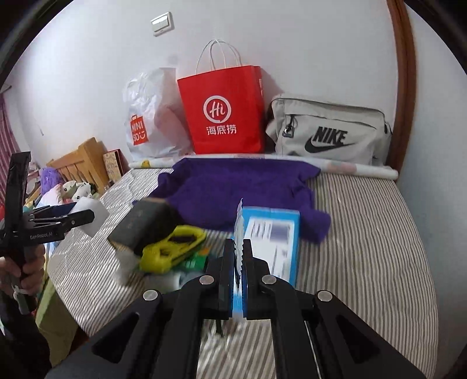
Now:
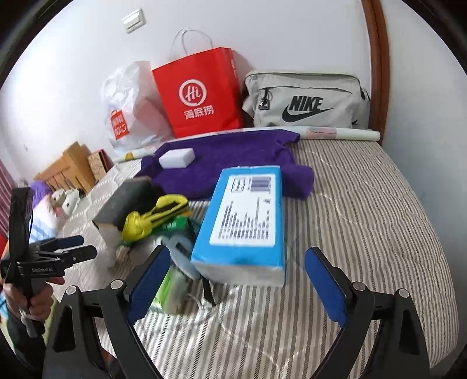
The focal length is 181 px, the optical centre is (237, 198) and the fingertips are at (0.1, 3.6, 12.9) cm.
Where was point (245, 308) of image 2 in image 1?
[250, 342]
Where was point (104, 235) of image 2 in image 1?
[119, 257]
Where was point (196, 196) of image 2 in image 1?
[213, 225]
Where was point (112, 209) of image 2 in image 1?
[128, 229]
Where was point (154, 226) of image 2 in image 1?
[173, 265]
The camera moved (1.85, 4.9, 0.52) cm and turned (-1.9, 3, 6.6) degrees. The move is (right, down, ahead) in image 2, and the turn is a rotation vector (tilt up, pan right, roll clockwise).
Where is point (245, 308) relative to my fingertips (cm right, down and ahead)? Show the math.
Match in image 1: (250, 342)
Lens distortion: too large to triangulate
Estimated depth ≈ 17.3 cm
Right of the camera ≈ 0.8 cm
Down from the camera ≈ 12.2 cm
Offset = (right, down, depth) - fingertips = (0.8, 12.2, 17.3) - (0.1, 3.6, 12.9) = (0.7, 8.6, 4.4) cm
Between the fingers? no
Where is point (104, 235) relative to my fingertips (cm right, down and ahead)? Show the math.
Match in image 1: (119, 257)
Lens distortion: too large to triangulate
Estimated depth ≈ 21.6 cm
Right of the camera ≈ -20.5 cm
Down from the camera ≈ 5.8 cm
Offset = (right, down, depth) - fingertips = (-20.5, 5.8, 21.6) - (0.1, 3.6, 12.9) = (-20.6, 2.2, 8.7) cm
Between the fingers? no
